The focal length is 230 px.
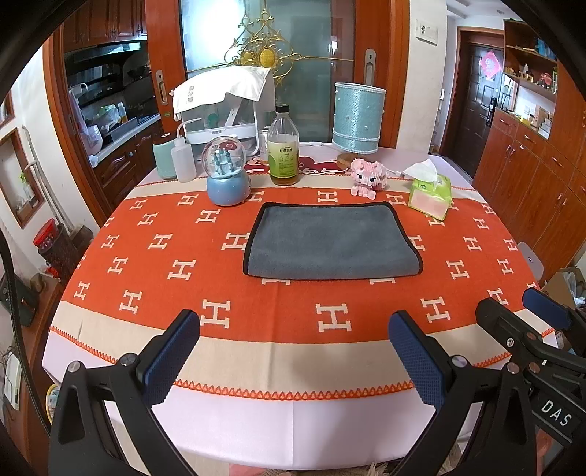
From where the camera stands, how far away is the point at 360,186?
506 mm

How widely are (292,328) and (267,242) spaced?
0.160 m

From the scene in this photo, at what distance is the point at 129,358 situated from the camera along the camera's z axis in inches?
2.51

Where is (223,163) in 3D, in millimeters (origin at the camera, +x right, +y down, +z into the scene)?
(-143, -179, 438)

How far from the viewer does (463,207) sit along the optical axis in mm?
489

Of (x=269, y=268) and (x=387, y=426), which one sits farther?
(x=269, y=268)

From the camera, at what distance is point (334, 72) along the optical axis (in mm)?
603

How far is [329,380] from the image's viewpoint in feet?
0.800

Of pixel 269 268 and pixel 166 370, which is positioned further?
pixel 269 268

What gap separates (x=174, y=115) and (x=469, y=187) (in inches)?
39.08

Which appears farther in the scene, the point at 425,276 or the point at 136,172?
the point at 136,172

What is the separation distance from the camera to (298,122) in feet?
2.475

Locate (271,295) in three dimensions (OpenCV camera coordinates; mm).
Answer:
(-31, 71, 333)

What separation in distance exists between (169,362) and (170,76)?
93.2 centimetres

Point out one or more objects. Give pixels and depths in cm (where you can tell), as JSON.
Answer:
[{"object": "glass bottle", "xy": [283, 147]}, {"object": "green tissue pack", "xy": [430, 194], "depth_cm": 42.7}, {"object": "white appliance", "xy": [223, 106], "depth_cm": 55.9}, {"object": "snow globe", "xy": [228, 172], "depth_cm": 45.1}, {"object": "pink brick pig", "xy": [366, 178], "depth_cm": 47.6}, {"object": "blue lamp", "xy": [357, 117], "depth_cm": 47.4}]

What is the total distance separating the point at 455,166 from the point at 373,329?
325.5 centimetres

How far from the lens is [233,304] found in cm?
32.3

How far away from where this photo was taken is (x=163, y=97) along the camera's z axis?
0.636 meters
